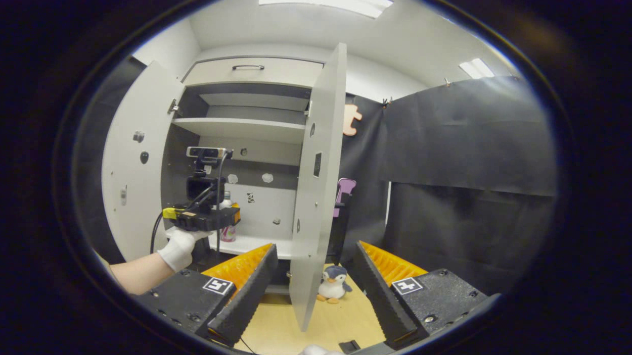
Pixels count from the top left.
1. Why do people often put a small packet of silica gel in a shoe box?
It absorbs moisture and helps keep the shoes dry.
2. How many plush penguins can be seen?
There is one plush penguin.
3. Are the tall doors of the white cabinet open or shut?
The tall cabinet doors are open.
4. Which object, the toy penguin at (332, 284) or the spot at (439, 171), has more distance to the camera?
The spot at (439, 171) is deeper.
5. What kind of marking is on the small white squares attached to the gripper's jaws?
Black-and-white marker patterns
